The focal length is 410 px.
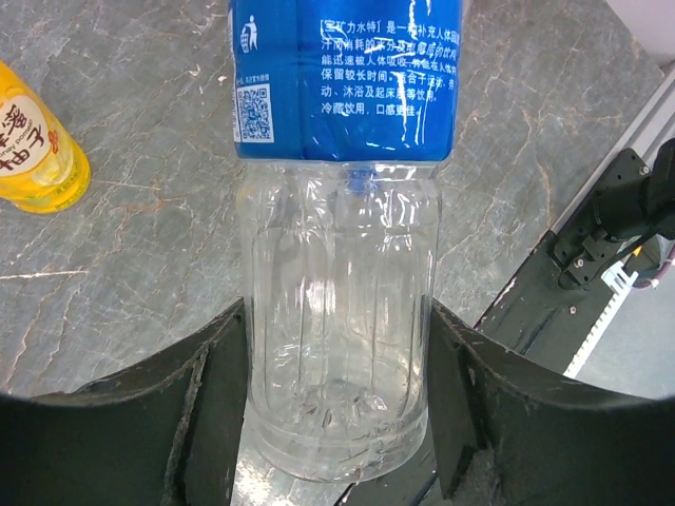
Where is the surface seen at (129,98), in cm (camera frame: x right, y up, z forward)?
(-19.0, 13.8, 36.2)

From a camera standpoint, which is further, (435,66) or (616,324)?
(616,324)

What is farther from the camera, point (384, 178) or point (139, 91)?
point (139, 91)

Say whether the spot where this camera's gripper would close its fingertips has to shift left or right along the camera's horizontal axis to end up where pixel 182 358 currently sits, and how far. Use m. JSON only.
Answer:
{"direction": "left", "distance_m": 0.034}

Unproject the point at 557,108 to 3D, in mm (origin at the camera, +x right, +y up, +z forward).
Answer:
(266, 182, 510)

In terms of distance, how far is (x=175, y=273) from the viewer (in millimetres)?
352

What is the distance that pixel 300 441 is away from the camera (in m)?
0.121

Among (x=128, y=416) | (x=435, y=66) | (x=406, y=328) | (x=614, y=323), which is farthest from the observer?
(x=614, y=323)

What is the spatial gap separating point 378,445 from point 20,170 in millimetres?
267

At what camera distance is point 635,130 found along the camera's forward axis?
546 millimetres

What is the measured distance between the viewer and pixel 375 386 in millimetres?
120

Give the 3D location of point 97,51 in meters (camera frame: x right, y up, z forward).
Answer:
(-0.217, 0.179, 0.360)

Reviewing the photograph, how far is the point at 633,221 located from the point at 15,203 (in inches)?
22.61

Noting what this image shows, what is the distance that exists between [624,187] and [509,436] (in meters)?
0.488

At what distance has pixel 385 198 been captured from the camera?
107mm

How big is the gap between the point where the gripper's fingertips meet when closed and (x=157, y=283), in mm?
251

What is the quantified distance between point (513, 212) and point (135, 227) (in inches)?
15.23

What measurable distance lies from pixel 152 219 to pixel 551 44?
0.519 meters

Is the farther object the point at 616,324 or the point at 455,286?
the point at 616,324

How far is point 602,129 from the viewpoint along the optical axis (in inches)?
20.78

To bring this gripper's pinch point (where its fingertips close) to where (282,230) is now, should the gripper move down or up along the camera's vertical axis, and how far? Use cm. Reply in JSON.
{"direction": "up", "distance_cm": 2.6}

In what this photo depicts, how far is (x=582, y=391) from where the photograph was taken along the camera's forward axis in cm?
6.8

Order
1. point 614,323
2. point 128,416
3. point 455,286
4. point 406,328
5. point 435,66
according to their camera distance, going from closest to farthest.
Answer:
point 128,416 → point 435,66 → point 406,328 → point 455,286 → point 614,323

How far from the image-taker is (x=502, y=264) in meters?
0.451

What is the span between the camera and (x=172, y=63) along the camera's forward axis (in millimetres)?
377

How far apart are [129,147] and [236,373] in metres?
0.310

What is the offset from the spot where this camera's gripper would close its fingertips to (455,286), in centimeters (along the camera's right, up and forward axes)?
(11.8, -1.4, 28.1)
